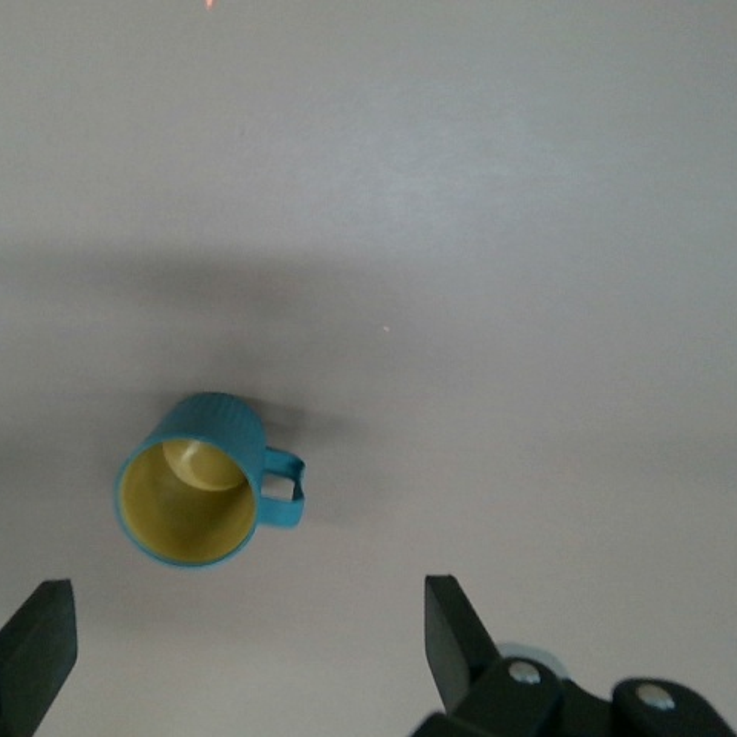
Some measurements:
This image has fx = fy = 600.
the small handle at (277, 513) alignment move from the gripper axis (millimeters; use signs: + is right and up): (5, -50)
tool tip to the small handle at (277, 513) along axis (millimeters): 195
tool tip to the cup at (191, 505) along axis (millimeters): 236
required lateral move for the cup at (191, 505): left
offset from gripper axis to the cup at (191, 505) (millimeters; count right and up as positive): (-54, -60)
